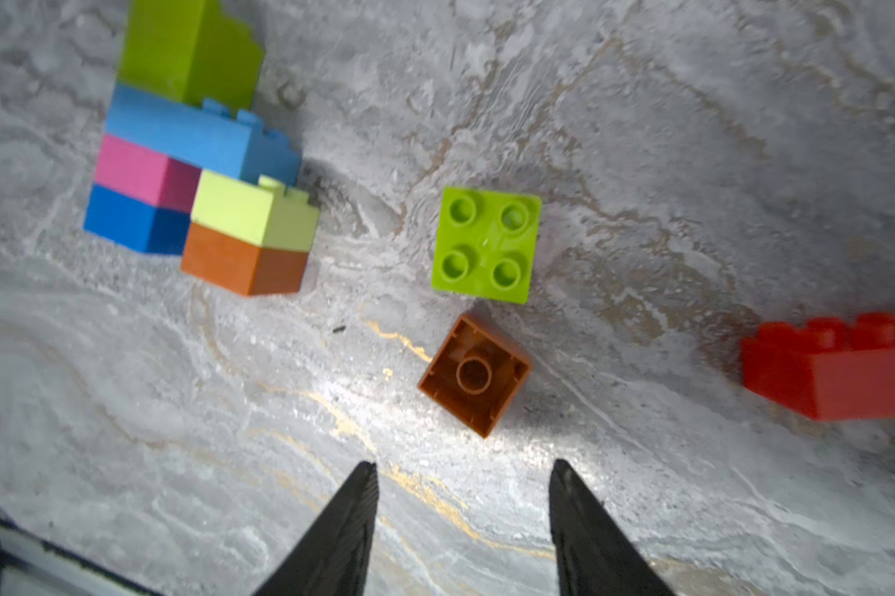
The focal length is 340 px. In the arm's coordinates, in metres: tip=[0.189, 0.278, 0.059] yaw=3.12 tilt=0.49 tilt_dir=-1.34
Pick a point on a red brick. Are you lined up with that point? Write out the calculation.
Red brick: pixel (850, 370)
Spot straight below the gripper: (477, 439)
Offset right in the picture ≈ 0.113 m
Offset up in the picture ≈ 0.028 m
Picture right, in the arm's axes = (cos(yaw), sin(yaw)) = (cos(3.12), sin(3.12)) = (-1.000, 0.022)
Picture up, in the arm's axes = (-sin(yaw), cos(yaw)) = (-0.022, -1.000)
Move = offset right × picture right + offset up × picture up = 0.113 × (-1.000, 0.022) + 0.028 × (-0.022, -1.000) = (-0.114, -0.026) m
New position = tip + move = (0.189, 0.278) + (-0.114, -0.026) = (0.075, 0.252) m
Distance to move = √((-0.114)² + (-0.026)²) = 0.117 m
Lined up (within 0.02 m)? 0.117 ≥ 0.02, so no
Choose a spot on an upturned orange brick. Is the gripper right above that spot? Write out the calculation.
Upturned orange brick: pixel (475, 375)
Spot straight below the gripper: (477, 439)
Offset right in the picture ≈ -0.001 m
Offset up in the picture ≈ 0.020 m
Picture right, in the arm's axes = (cos(yaw), sin(yaw)) = (cos(3.12), sin(3.12)) = (-1.000, 0.022)
Picture up, in the arm's axes = (-sin(yaw), cos(yaw)) = (-0.022, -1.000)
Move = offset right × picture right + offset up × picture up = -0.001 × (-1.000, 0.022) + 0.020 × (-0.022, -1.000) = (0.001, -0.020) m
New position = tip + move = (0.189, 0.278) + (0.001, -0.020) = (0.190, 0.258) m
Distance to move = √(0.001² + (-0.020)²) = 0.02002 m
Lined up (within 0.02 m)? 0.02002 ≥ 0.02, so no
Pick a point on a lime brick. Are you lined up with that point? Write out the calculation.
Lime brick: pixel (485, 246)
Spot straight below the gripper: (477, 439)
Offset right in the picture ≈ 0.004 m
Offset up in the picture ≈ 0.063 m
Picture right, in the arm's axes = (cos(yaw), sin(yaw)) = (cos(3.12), sin(3.12)) = (-1.000, 0.022)
Picture up, in the arm's axes = (-sin(yaw), cos(yaw)) = (-0.022, -1.000)
Move = offset right × picture right + offset up × picture up = 0.004 × (-1.000, 0.022) + 0.063 × (-0.022, -1.000) = (-0.005, -0.063) m
New position = tip + move = (0.189, 0.278) + (-0.005, -0.063) = (0.184, 0.215) m
Distance to move = √((-0.005)² + (-0.063)²) = 0.063 m
Lined up (within 0.02 m)? 0.063 ≥ 0.02, so no
